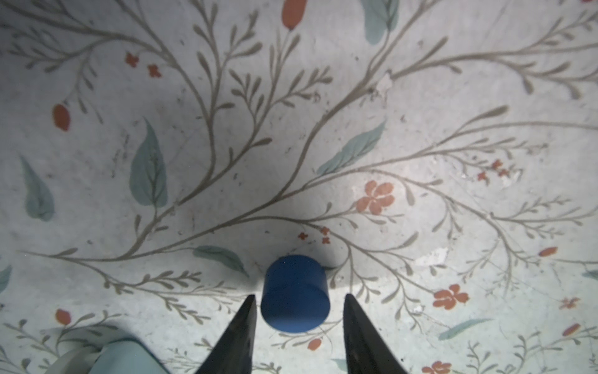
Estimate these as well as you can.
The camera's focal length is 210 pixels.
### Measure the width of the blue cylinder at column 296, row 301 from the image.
The estimated width of the blue cylinder at column 296, row 301 is 27 mm.

